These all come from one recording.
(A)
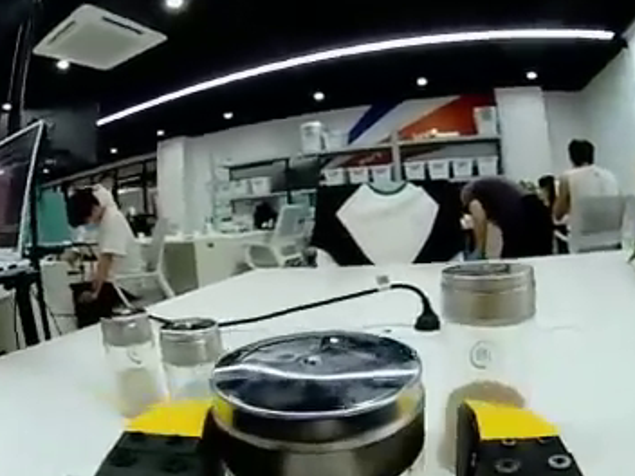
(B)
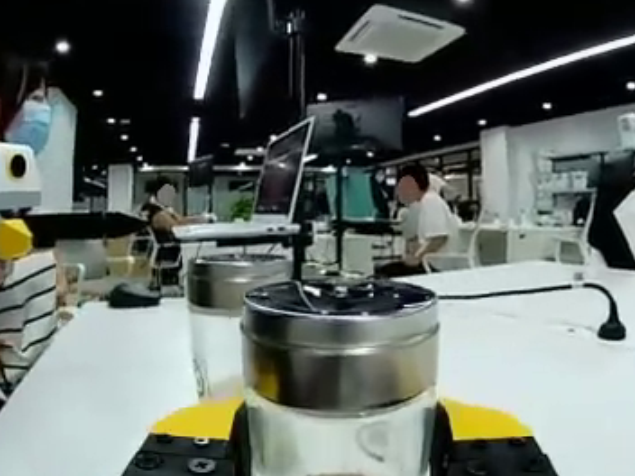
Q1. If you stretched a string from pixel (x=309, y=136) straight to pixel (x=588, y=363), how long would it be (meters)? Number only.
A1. 0.67

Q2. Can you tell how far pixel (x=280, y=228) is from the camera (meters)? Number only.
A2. 0.79

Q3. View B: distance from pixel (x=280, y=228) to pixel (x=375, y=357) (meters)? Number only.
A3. 0.71

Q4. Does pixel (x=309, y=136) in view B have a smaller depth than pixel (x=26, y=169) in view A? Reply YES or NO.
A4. NO

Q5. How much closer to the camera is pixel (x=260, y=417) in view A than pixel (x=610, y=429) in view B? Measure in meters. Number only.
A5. 0.10

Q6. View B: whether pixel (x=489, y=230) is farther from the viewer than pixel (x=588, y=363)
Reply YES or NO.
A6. YES

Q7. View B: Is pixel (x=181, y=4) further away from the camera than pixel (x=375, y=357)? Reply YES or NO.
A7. YES

